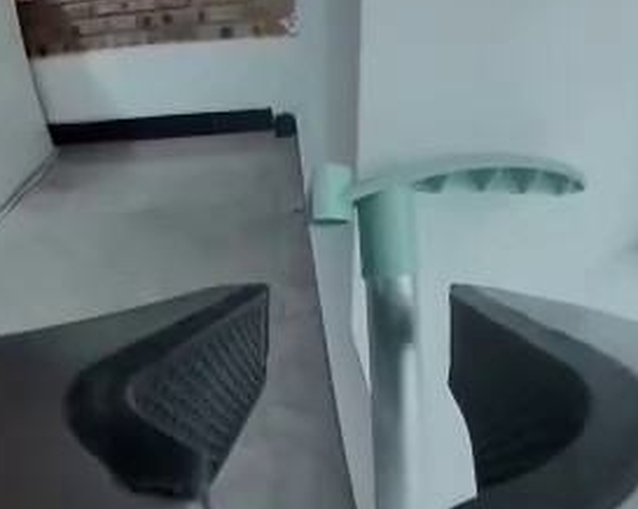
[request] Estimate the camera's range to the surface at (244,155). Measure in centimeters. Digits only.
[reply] 111.5
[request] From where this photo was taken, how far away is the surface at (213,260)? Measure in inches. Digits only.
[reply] 32.1
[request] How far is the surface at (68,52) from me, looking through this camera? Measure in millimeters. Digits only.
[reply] 1005
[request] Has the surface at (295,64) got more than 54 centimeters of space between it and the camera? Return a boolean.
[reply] True
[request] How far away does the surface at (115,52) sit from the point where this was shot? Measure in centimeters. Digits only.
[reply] 101.4
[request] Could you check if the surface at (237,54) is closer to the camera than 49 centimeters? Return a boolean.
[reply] False
